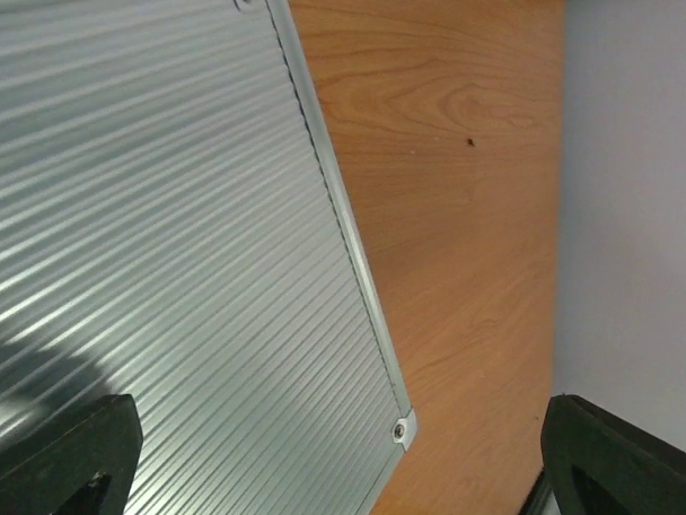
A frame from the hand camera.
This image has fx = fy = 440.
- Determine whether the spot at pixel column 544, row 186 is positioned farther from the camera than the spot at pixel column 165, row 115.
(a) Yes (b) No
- (a) Yes
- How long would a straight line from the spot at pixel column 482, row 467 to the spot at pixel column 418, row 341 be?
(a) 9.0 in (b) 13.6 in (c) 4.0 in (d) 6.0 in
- (a) 9.0 in
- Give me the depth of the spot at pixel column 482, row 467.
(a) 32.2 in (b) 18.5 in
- (b) 18.5 in
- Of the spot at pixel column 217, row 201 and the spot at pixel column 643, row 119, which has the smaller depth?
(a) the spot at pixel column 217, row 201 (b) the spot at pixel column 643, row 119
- (a) the spot at pixel column 217, row 201
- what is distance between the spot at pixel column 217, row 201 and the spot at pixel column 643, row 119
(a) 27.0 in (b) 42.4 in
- (a) 27.0 in
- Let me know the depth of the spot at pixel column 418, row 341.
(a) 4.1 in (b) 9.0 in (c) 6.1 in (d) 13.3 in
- (d) 13.3 in
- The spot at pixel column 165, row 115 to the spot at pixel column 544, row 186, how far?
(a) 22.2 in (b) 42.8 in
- (a) 22.2 in
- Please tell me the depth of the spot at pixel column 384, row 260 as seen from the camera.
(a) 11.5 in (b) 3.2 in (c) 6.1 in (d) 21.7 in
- (a) 11.5 in
